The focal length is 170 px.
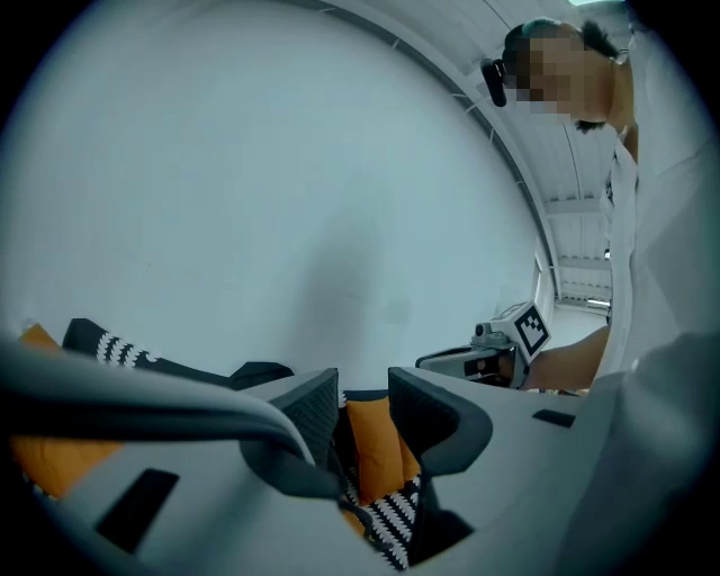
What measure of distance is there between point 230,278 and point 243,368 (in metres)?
0.27

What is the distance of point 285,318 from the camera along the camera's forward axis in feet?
1.64

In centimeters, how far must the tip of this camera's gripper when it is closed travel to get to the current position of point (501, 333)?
21.3

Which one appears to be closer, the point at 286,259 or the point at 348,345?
the point at 286,259

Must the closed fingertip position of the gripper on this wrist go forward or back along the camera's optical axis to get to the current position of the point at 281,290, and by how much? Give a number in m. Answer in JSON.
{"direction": "forward", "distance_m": 0.378}

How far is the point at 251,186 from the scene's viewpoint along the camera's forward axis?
40.9cm

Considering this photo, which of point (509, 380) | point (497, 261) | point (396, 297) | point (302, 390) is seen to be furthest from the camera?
point (497, 261)

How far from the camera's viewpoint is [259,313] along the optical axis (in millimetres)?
461

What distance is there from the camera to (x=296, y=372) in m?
0.52

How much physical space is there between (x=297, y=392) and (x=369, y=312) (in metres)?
0.57

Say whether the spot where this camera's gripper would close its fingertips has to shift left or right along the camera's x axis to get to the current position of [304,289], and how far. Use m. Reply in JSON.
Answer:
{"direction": "left", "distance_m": 0.187}

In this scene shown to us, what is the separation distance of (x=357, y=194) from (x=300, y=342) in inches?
21.89

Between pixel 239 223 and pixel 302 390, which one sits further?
pixel 239 223

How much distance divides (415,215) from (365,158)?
32.2 cm

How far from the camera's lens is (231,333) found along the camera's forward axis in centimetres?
42.4

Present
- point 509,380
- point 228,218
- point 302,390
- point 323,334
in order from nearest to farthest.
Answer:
point 302,390 < point 509,380 < point 228,218 < point 323,334

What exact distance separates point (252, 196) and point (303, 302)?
0.36m

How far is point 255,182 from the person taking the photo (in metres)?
0.41

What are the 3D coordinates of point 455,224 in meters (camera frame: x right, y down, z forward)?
(0.509, -0.341, 0.825)

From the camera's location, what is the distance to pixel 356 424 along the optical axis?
477 mm

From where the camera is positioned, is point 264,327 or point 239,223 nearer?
point 239,223

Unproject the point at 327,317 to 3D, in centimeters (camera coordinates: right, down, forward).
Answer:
(-11.2, 10.4, 55.9)

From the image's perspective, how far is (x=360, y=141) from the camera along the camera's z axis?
558 millimetres

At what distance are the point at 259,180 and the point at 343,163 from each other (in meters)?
0.30

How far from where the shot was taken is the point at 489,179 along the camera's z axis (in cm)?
101.4

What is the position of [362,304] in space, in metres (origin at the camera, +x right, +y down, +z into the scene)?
(0.005, 0.063, 0.614)

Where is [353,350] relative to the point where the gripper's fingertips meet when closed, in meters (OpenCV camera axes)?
(-0.036, 0.184, 0.500)
